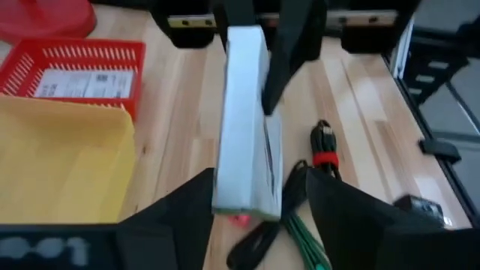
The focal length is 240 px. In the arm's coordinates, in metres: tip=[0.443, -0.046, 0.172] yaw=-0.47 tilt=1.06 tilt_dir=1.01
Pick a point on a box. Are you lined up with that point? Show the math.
Box: pixel (244, 135)
Where the gripper would land if lowered vertically: (224, 268)
Offset right in the image ≈ -0.012 m, after correcting for the viewing angle (in raw pixels, the point is right of the landing spot)
Offset up in the image ≈ 0.008 m
Image right, in the arm's axes = (cos(yaw), sin(yaw)) = (cos(-0.47), sin(-0.47)) = (0.892, -0.453)
Image up, in the arm's axes = (-sin(yaw), cos(yaw)) = (0.453, 0.892)
Move = offset right · image right + offset up · image up = -0.012 · (0.892, -0.453) + 0.008 · (0.453, 0.892) = (-0.007, 0.013) m
New position = tip + move = (0.443, -0.046) + (-0.007, 0.013) = (0.436, -0.033) m
Length of the move = √((-0.007)² + 0.013²) = 0.015 m
Lined up (within 0.02 m)? 0.015 < 0.02, so yes
